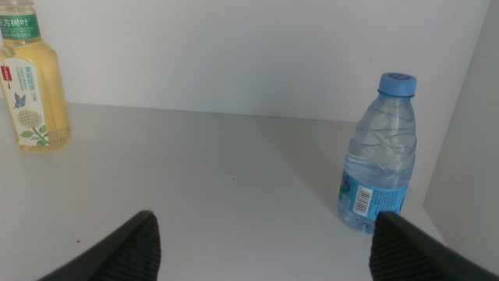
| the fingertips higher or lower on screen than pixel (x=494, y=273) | Higher. |
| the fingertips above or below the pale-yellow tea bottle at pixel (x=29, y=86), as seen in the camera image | Below. |
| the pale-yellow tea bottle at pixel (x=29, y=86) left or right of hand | Left. |
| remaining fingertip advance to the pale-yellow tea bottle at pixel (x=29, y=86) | 33 cm. |
